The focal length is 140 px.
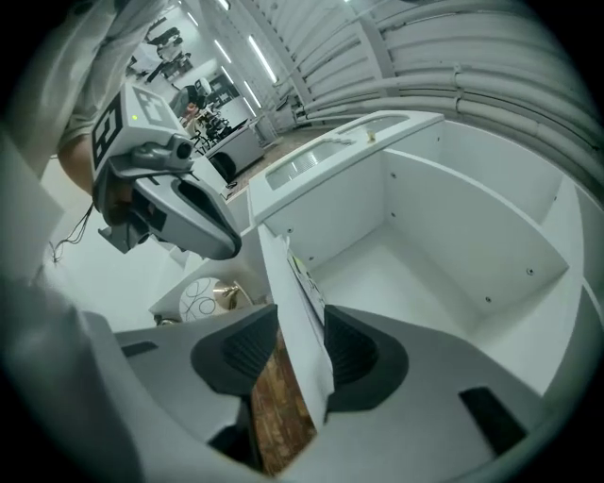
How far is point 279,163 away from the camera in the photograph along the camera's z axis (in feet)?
1.44

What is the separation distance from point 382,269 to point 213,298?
40.4 cm

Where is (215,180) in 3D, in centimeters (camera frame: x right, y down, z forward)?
(-109.8, -74.2, 164.1)

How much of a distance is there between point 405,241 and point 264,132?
3.88m

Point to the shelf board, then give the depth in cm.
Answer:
(294, 330), 12.3 cm

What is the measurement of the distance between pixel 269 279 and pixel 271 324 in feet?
0.29

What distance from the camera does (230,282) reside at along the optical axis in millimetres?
347

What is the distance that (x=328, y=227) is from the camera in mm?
349

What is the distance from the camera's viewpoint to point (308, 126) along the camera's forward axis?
2.68 metres

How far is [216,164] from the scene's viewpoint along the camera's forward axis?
1927 millimetres

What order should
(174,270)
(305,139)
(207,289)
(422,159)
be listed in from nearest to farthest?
(422,159)
(207,289)
(174,270)
(305,139)

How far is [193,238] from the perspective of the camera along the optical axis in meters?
0.09

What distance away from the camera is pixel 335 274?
0.40 m

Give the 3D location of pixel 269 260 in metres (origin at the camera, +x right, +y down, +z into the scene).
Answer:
(-0.043, 0.034, 0.200)

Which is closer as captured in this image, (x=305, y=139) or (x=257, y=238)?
(x=257, y=238)

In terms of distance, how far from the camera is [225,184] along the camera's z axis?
1879 millimetres

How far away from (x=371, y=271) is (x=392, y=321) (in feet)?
1.10

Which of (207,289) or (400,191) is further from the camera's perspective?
(400,191)
